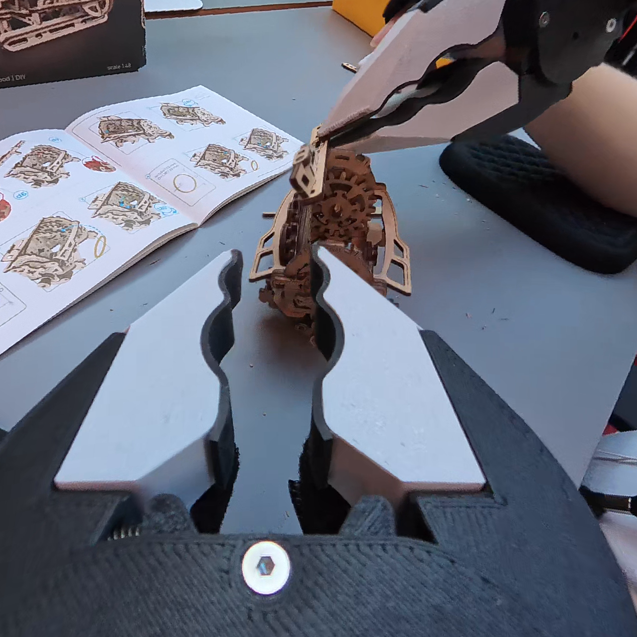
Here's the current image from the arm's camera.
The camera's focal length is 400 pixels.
[INFO] depth of the open instruction booklet at (49, 214): 220 mm.
[INFO] the grey table at (499, 338) distance from viewpoint: 275 mm.
[INFO] camera depth of the point at (1, 542): 55 mm.
[INFO] nearer item, the point at (151, 180) vs the point at (569, 189): The point at (151, 180).
[INFO] the point at (176, 146)-the point at (296, 84) closer to camera: The point at (176, 146).
